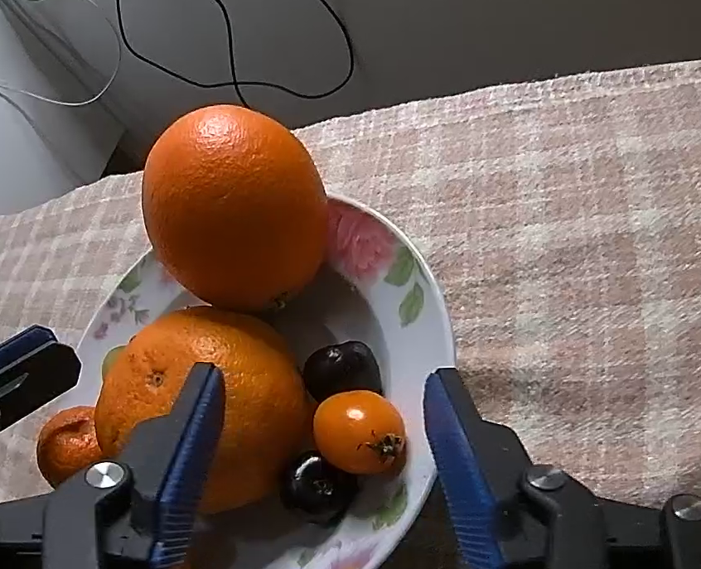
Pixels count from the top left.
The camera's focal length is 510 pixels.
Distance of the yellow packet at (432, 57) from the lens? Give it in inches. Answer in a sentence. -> This photo doesn't show any yellow packet.
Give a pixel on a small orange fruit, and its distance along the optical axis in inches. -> (360, 432), 5.3 in
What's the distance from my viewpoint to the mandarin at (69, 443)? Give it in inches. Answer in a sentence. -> It's 6.5 in away.
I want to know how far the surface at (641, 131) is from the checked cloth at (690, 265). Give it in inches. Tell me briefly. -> About 2.7 in.
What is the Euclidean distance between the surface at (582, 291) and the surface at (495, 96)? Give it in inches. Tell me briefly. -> Best guess: 4.6 in.
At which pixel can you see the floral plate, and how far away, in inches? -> (417, 290), 6.6 in
